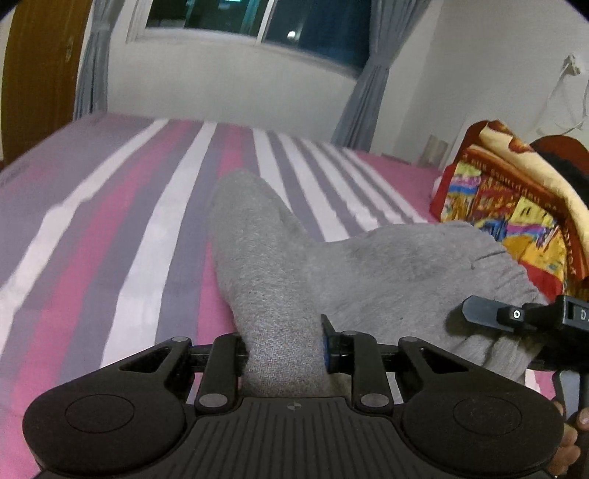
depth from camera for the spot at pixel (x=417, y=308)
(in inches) From the viewpoint of this photo, the spot at pixel (x=417, y=308) is 6.6 inches away.
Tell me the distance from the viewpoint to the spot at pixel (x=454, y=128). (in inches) In camera coordinates, the spot at pixel (x=454, y=128) has a depth of 55.7 inches.
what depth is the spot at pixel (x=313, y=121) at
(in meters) Relative to the camera, the spot at pixel (x=313, y=121) sits at a depth of 1.805 meters.
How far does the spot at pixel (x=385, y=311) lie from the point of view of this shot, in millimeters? The depth of the spot at pixel (x=385, y=311) is 170 millimeters.
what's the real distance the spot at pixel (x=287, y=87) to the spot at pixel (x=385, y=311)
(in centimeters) The segment joining the spot at pixel (x=287, y=87) and the spot at pixel (x=385, y=311) has a length of 185.8 centimeters.
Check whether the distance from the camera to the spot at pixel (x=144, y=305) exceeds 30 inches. No
